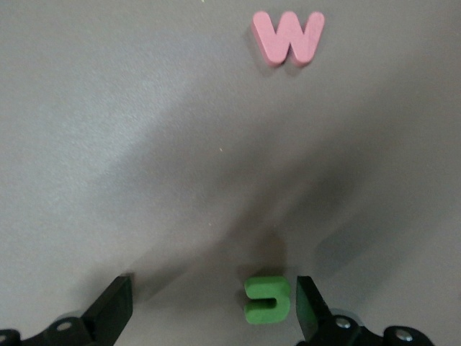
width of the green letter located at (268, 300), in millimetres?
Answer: 23
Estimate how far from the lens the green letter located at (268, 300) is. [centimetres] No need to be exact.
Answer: 16
